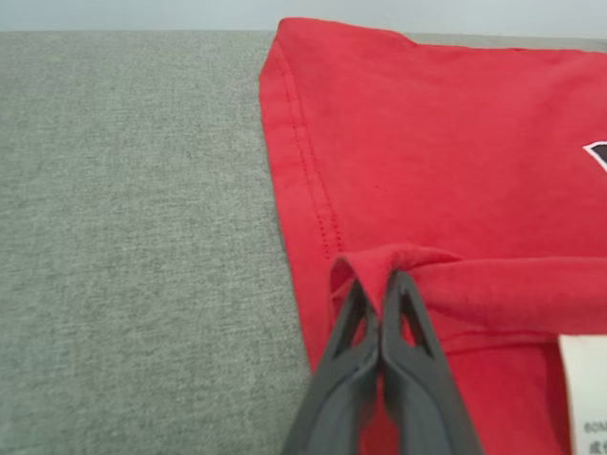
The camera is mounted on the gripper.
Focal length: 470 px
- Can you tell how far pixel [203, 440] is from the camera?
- Around 11.0 cm.
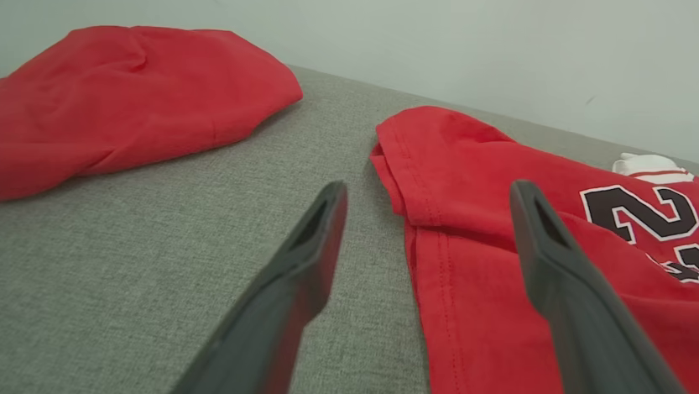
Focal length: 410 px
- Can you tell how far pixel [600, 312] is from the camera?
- Around 6.4 cm.
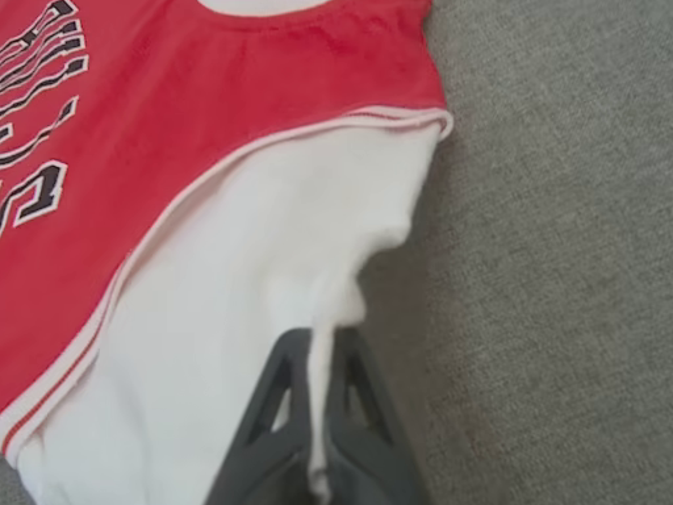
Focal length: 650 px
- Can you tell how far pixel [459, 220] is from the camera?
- Around 16.7 cm.
